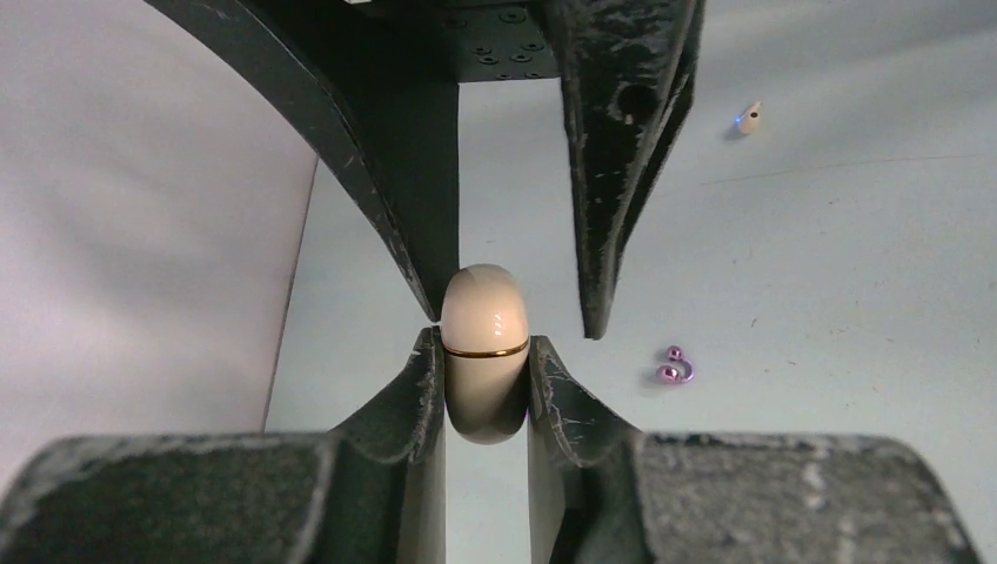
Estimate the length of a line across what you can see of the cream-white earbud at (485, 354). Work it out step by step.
Actual span ≈ 2.0 cm
Edge pixels: (447, 354), (527, 354)
Span in pixels = 527 − 447 = 80 px
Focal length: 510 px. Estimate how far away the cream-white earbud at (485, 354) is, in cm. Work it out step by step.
Distance = focal length × actual span ÷ span in pixels = 510 × 2.0 ÷ 80 = 12.8 cm
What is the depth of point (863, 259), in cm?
36.2
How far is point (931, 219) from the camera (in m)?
0.35
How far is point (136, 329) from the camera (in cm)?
41.6
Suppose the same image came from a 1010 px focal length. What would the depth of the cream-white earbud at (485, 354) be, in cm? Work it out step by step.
Distance = focal length × actual span ÷ span in pixels = 1010 × 2.0 ÷ 80 = 25.2 cm
